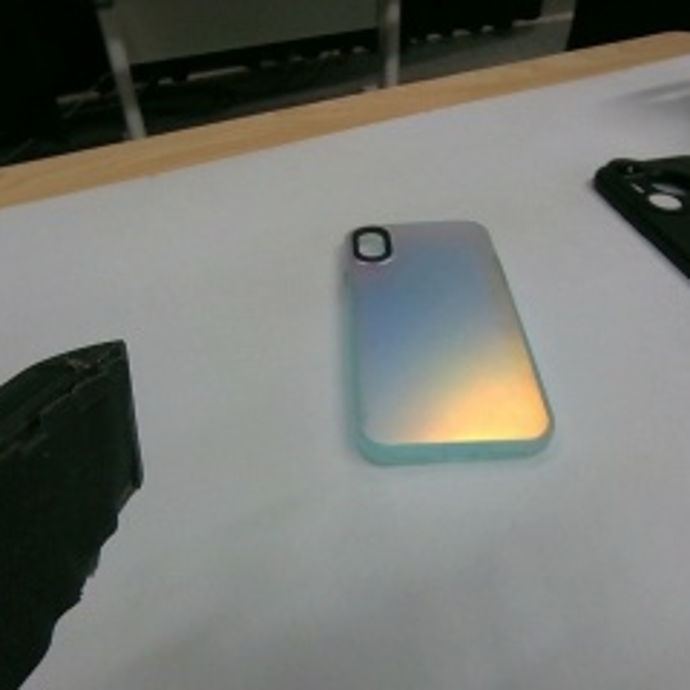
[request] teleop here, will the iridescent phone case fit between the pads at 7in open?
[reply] Yes
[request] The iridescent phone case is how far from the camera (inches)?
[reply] 10.4in
